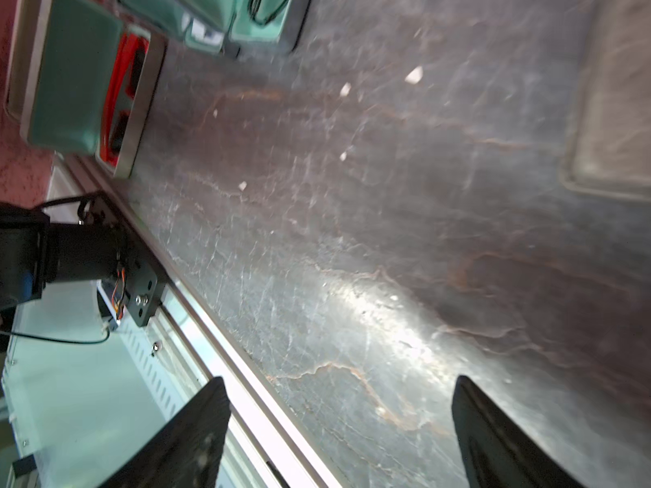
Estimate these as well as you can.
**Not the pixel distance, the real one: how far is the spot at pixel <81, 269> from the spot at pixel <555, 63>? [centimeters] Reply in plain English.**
The 3D distance between the spot at pixel <81, 269> and the spot at pixel <555, 63> comes to 42.8 cm.

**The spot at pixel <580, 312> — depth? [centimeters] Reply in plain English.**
The distance from the camera to the spot at pixel <580, 312> is 12.3 cm.

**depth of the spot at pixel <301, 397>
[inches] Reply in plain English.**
In this image, the depth of the spot at pixel <301, 397> is roughly 8.2 in.

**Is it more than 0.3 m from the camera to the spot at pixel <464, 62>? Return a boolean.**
False

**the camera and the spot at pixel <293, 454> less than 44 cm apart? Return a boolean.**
True

